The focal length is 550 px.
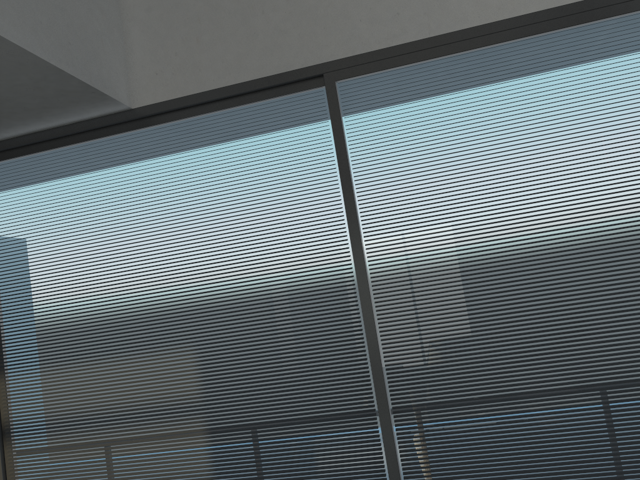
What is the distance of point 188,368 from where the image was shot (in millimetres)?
2640

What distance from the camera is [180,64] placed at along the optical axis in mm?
2724

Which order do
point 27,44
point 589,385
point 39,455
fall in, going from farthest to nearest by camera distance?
point 39,455, point 589,385, point 27,44

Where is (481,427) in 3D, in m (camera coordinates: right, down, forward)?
(0.68, 0.79, 2.33)

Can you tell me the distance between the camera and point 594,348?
88.6 inches

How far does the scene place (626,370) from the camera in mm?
2228

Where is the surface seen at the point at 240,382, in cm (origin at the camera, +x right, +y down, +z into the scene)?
(-37, 66, 258)

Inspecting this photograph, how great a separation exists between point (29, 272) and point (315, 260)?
1.51 m

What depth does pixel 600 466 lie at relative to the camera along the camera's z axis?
2.22 m

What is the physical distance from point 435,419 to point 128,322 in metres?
1.52

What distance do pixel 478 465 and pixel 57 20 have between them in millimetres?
2534

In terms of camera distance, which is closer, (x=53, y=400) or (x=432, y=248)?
(x=432, y=248)

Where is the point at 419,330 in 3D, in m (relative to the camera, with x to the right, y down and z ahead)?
(0.43, 0.39, 2.40)

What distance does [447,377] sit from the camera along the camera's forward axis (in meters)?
2.37

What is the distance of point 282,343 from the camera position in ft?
8.37

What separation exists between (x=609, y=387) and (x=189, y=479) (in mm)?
1885

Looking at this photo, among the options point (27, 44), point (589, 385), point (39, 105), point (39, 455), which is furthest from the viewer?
point (39, 455)

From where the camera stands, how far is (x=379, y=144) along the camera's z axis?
250 centimetres

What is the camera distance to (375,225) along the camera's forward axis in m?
2.47

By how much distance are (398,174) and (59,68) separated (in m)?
1.47

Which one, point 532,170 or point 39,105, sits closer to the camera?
point 532,170

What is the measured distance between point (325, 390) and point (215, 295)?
68 centimetres

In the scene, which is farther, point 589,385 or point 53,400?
point 53,400
